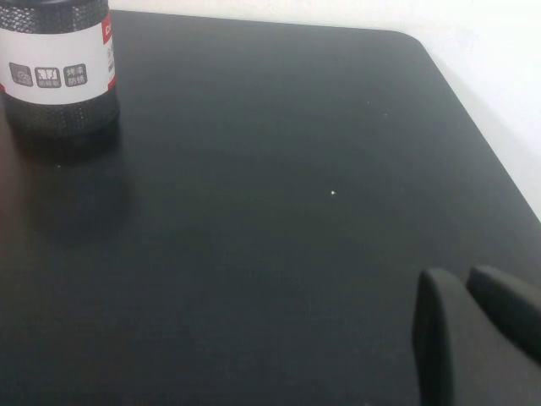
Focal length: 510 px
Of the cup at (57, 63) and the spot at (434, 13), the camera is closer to the cup at (57, 63).
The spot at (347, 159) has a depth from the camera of 39.3cm.
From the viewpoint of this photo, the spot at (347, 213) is 34.6cm away.
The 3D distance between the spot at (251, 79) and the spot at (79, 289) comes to 27.1cm.
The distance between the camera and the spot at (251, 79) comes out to 47.2cm.
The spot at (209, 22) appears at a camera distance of 55.5cm.
